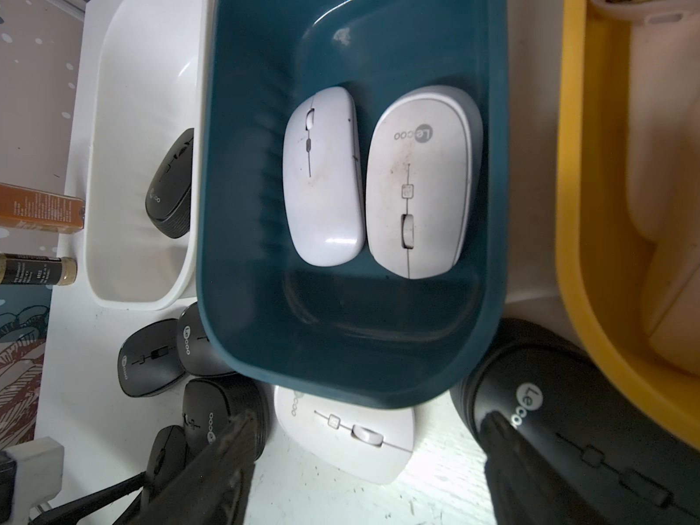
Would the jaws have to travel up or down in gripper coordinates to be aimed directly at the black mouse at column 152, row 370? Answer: down
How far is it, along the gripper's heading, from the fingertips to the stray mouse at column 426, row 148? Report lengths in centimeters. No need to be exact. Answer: 9
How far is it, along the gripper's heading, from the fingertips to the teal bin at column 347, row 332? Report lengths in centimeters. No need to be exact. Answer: 9
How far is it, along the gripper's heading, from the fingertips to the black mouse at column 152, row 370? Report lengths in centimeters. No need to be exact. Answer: 13
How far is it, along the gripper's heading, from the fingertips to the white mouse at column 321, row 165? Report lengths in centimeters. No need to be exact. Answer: 12
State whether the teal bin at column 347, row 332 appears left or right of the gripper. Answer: left
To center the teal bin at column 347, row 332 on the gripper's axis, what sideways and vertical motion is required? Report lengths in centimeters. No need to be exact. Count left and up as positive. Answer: [2, -4]
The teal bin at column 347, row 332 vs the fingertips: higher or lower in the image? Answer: higher
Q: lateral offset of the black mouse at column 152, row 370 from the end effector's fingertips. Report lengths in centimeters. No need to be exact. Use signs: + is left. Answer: 20
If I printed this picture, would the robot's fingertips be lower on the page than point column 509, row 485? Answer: no
